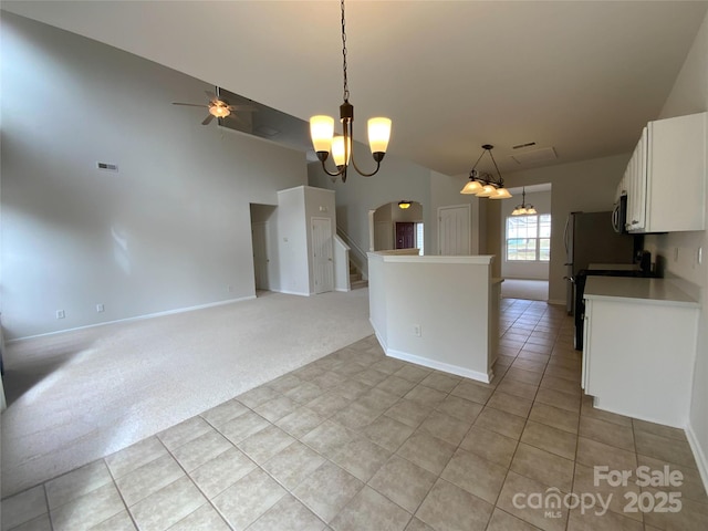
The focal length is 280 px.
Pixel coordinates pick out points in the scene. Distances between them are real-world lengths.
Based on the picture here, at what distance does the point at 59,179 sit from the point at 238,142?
3249 millimetres

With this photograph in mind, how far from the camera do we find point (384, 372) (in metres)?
2.89

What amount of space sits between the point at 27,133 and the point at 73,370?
3723 mm

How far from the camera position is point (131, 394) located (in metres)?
2.66

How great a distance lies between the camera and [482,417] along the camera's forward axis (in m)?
2.12

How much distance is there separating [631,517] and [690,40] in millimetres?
3006

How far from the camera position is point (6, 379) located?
119 inches

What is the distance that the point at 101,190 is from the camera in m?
4.89

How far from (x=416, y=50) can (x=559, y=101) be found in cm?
176

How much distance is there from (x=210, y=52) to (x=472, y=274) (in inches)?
107

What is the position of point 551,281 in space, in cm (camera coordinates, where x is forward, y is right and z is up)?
(560, 390, -32)

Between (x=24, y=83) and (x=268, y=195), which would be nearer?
(x=24, y=83)

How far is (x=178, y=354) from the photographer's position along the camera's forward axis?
3580mm

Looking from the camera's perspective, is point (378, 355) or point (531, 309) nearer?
point (378, 355)

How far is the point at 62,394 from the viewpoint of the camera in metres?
2.71

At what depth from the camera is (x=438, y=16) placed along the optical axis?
1.74 m

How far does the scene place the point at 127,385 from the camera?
9.31ft

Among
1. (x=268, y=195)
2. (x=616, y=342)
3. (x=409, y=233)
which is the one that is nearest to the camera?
(x=616, y=342)

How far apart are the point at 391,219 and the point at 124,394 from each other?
870cm

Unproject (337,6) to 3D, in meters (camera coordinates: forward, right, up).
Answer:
(1.65, -0.09, 1.51)

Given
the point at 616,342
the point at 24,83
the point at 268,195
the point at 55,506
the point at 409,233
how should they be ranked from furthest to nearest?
the point at 409,233
the point at 268,195
the point at 24,83
the point at 616,342
the point at 55,506

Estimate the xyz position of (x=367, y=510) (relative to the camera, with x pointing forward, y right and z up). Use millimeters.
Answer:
(1418, 69, -1225)

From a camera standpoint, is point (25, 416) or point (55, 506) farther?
point (25, 416)
